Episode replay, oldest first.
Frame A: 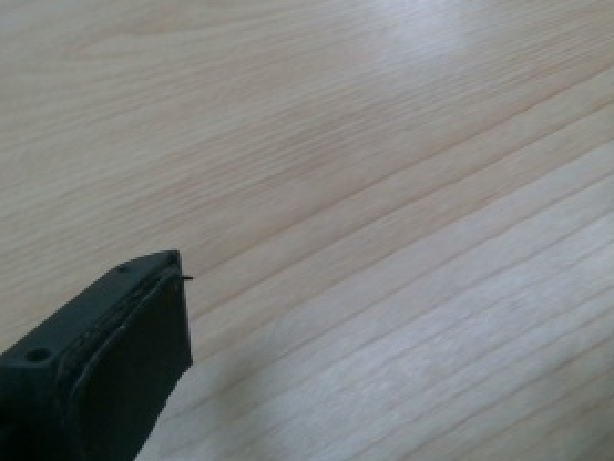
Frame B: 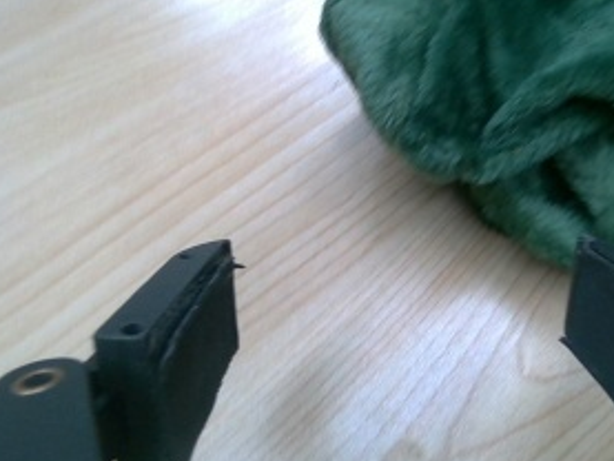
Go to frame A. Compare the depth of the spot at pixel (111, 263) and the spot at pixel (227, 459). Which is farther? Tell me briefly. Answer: Probably the spot at pixel (111, 263).
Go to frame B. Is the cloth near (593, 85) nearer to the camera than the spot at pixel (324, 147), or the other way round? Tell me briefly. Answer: The cloth near (593, 85), by the look of it.
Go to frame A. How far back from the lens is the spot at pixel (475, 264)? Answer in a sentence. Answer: The spot at pixel (475, 264) sits about 11.9 cm away.
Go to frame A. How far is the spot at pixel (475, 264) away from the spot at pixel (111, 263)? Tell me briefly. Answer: Somewhere around 9.6 cm.
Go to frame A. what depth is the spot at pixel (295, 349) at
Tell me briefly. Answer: Looks like 11.5 cm.
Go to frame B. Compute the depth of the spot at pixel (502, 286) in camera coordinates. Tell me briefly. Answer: 13.2 cm or so.
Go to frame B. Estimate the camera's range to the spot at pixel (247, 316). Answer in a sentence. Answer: It's 14.4 cm away.
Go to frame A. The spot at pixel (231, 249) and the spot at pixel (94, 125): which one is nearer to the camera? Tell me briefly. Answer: Should be the spot at pixel (231, 249).
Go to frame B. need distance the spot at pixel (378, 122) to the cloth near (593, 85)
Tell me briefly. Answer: Just about 5.0 cm.
